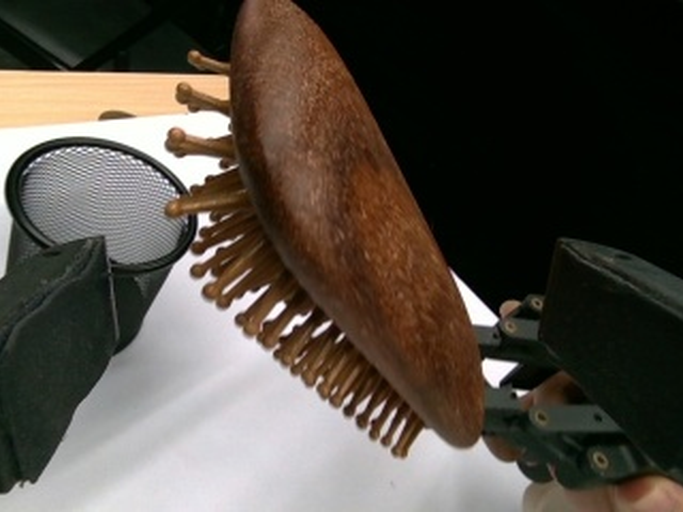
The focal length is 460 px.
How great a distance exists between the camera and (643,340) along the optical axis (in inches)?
3.00

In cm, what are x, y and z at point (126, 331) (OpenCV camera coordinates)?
(-12.7, 4.5, 26.4)

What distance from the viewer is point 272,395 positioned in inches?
12.47

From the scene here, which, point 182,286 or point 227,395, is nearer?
point 227,395

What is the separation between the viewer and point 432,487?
1.134 feet

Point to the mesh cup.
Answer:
[97, 201]

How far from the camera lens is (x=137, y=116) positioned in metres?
0.449

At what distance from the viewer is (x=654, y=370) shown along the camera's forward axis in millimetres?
75

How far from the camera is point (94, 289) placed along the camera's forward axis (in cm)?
8.0

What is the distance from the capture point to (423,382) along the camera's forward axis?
114 mm

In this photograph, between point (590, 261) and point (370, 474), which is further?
point (370, 474)

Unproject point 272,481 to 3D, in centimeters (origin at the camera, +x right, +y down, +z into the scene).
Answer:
(-4.3, 13.8, 27.9)

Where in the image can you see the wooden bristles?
(274, 310)

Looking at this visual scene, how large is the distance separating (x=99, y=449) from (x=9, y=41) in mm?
818

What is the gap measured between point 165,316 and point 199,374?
46 mm

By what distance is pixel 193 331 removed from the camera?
1.022 ft

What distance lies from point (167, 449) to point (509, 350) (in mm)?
190

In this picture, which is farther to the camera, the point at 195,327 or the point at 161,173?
the point at 195,327

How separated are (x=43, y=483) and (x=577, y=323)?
0.806 feet
